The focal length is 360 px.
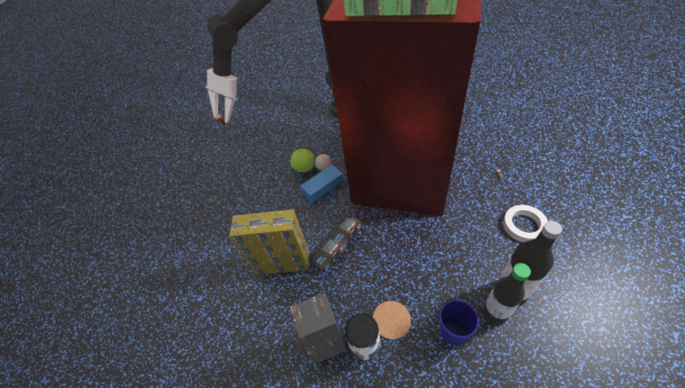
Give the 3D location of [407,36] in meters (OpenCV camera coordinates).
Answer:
(0.120, -0.290, 0.655)

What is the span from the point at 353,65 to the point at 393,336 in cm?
63.3

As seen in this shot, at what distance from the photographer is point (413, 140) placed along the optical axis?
33.52 inches

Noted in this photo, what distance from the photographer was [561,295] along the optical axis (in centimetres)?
88.0

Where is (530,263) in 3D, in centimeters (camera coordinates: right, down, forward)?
(38.5, 14.2, 72.8)

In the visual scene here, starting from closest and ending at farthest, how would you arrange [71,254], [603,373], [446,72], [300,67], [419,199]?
[446,72] → [603,373] → [419,199] → [71,254] → [300,67]

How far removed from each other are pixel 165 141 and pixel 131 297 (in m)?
0.666

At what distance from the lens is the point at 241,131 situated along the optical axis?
55.47 inches

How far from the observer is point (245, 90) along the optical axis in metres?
1.583

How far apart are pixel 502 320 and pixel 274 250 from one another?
22.65 inches

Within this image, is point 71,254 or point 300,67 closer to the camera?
point 71,254

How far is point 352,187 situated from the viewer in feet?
3.471

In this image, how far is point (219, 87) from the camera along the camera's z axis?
1.115 m

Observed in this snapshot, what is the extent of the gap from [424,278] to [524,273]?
0.986ft

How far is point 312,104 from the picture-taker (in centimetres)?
146.4

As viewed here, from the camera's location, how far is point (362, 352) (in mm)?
780

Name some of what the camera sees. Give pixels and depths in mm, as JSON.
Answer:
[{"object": "box", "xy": [336, 243], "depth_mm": 1000}, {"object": "bottle", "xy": [535, 257], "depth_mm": 716}]

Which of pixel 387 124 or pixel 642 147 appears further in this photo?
pixel 642 147
